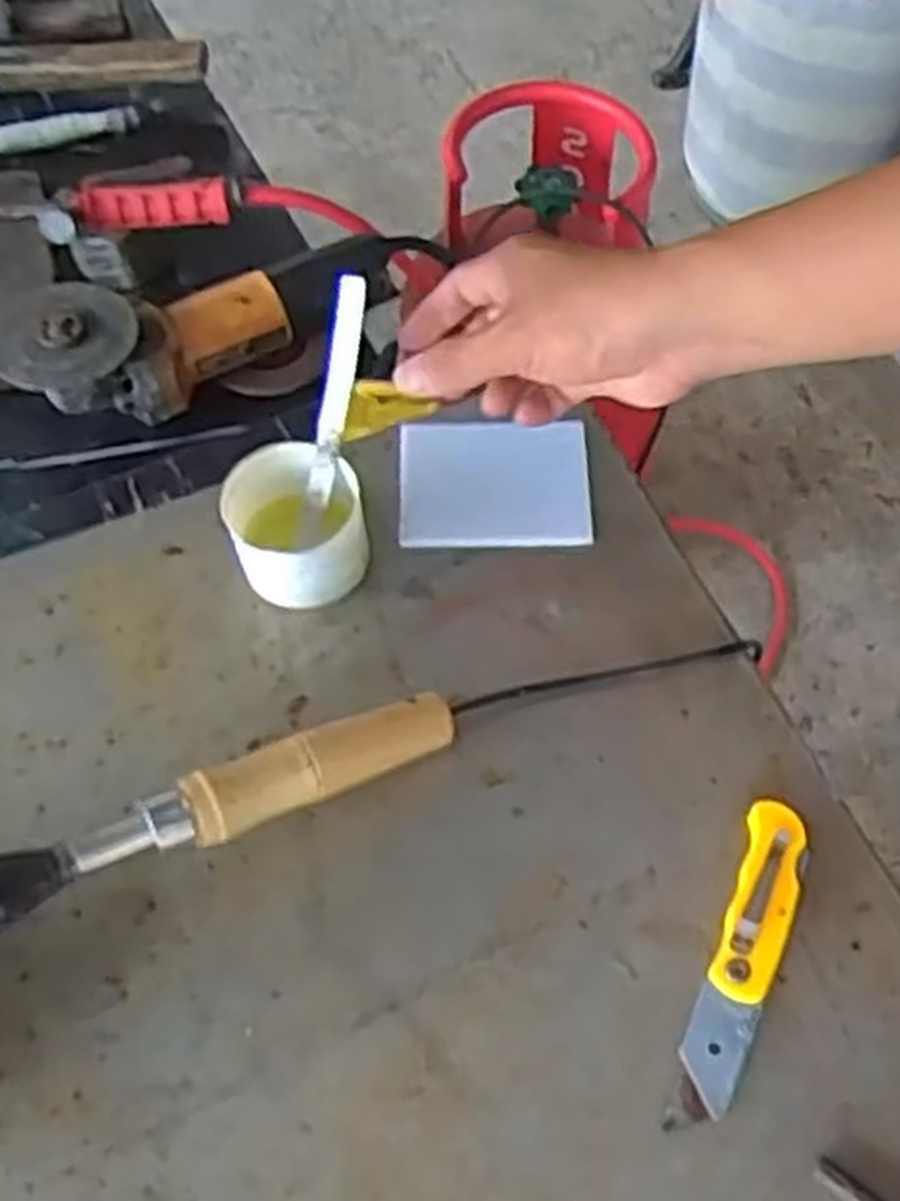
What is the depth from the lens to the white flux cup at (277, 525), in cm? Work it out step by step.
Opposite edges: (294, 441), (294, 610)
True size across the view: about 8.5 cm
Size in pixels = 610 - 441 = 169 px
Focal length: about 1170 px
Depth = focal length * true size / size in pixels = 1170 * 8.5 / 169 = 58.8 cm
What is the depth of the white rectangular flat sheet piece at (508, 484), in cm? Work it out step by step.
Opposite edges: (398, 484), (589, 481)
True size across the view: about 10.5 cm
Size in pixels = sqrt((589 - 398)^2 + (484 - 481)^2) = 191 px
Depth = focal length * true size / size in pixels = 1170 * 10.5 / 191 = 64.3 cm
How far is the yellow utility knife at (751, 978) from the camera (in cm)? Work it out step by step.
Opposite edges: (788, 805), (702, 1108)
True size across the view: about 13.8 cm
Size in pixels = sqrt((788 - 702)^2 + (1108 - 805)^2) = 315 px
Depth = focal length * true size / size in pixels = 1170 * 13.8 / 315 = 51.3 cm
